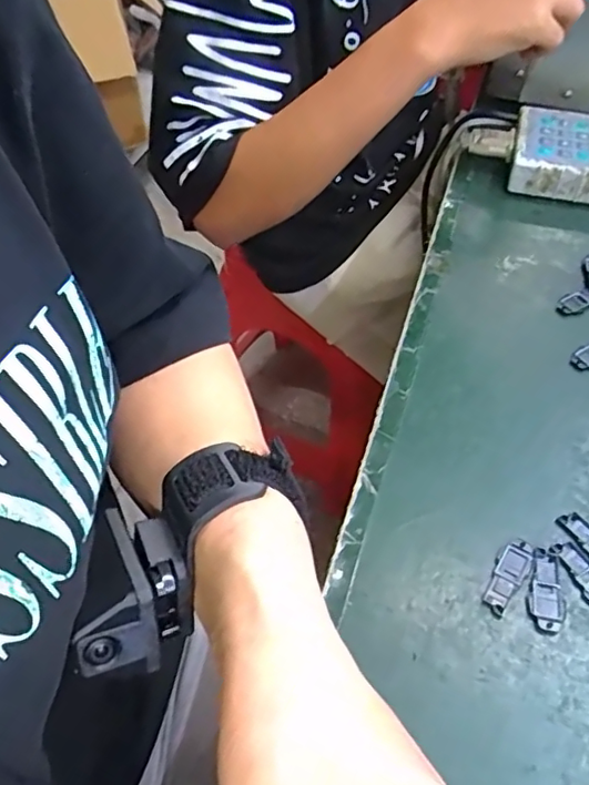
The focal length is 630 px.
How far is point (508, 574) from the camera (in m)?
0.301
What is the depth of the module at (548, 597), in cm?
29.8
